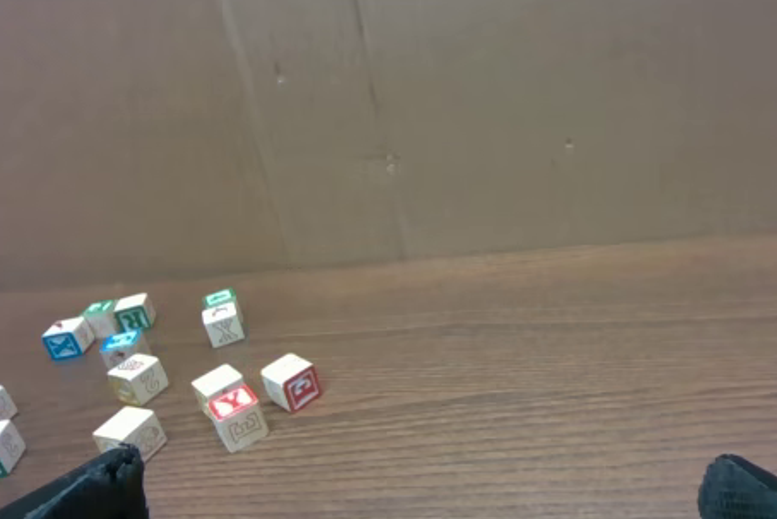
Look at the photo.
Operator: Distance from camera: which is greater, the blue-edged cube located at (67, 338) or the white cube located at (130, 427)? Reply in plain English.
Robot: From the camera's viewpoint, the farther of the blue-edged cube located at (67, 338) and the white cube located at (130, 427) is the blue-edged cube.
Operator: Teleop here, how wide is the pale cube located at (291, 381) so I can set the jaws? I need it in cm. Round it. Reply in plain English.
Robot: The span of the pale cube located at (291, 381) from edge to edge is 4 cm.
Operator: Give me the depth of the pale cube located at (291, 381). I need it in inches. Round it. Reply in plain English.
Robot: The range from the camera to the pale cube located at (291, 381) is 16 in.
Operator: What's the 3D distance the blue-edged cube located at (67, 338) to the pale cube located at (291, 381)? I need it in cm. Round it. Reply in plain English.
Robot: The direct distance between the blue-edged cube located at (67, 338) and the pale cube located at (291, 381) works out to 30 cm.
